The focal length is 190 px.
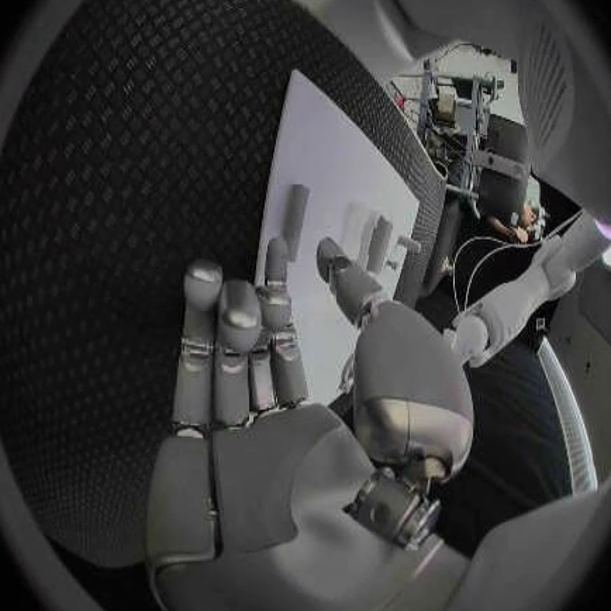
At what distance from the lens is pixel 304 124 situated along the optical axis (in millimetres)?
128

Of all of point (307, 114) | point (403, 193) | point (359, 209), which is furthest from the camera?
point (403, 193)

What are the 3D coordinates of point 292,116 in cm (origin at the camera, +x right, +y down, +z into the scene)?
(-1.1, -11.8, 11.8)

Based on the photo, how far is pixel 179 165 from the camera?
0.089 meters

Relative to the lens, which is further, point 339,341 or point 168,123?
point 339,341

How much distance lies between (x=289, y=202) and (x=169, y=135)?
0.323 ft

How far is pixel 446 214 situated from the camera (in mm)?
1049

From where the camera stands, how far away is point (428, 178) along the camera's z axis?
1.203 ft

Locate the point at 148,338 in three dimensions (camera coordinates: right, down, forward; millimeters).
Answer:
(-116, 21, 111)

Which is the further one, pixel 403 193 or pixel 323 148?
pixel 403 193

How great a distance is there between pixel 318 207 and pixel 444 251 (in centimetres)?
142.0

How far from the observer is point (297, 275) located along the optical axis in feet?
0.611

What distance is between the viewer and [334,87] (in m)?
0.130

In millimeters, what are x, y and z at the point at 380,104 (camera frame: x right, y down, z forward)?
(96, -206, 177)

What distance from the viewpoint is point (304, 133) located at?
0.431 feet

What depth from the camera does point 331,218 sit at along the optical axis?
0.621 ft

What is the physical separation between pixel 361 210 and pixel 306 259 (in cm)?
8.6

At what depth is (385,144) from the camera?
0.685 feet

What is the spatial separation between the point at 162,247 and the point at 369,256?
22.6 cm

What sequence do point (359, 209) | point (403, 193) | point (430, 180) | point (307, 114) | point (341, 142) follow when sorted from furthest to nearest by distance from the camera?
point (430, 180) → point (403, 193) → point (359, 209) → point (341, 142) → point (307, 114)

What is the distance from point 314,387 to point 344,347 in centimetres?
7.7

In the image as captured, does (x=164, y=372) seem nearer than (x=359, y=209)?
Yes
